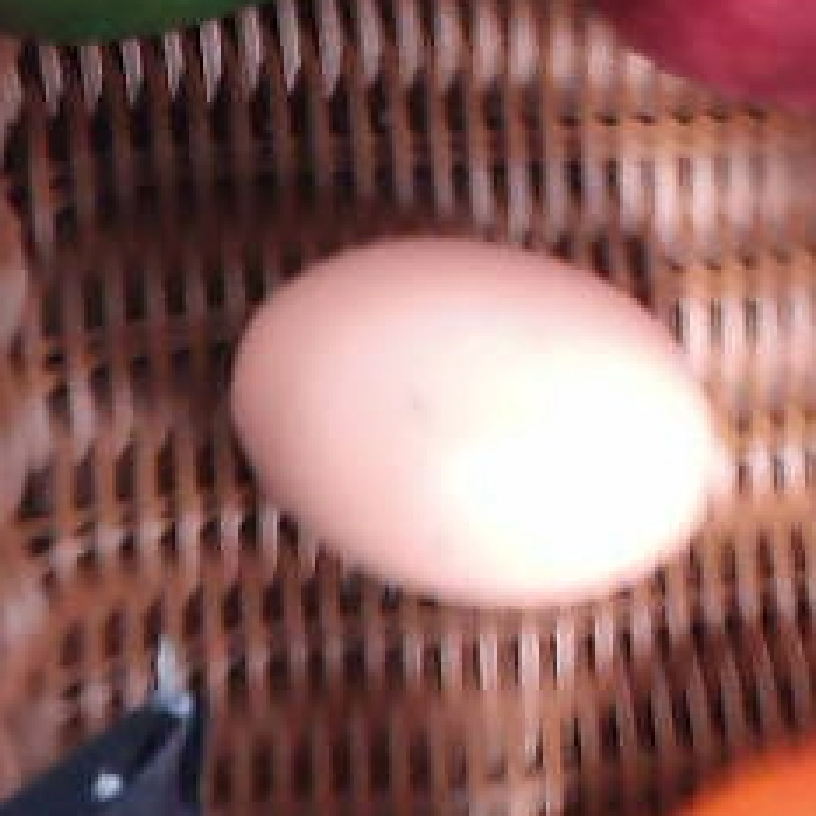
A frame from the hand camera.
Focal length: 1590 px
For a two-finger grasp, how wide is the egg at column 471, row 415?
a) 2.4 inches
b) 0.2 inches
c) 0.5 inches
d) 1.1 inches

a

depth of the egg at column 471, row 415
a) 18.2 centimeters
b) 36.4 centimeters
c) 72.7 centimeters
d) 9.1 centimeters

a

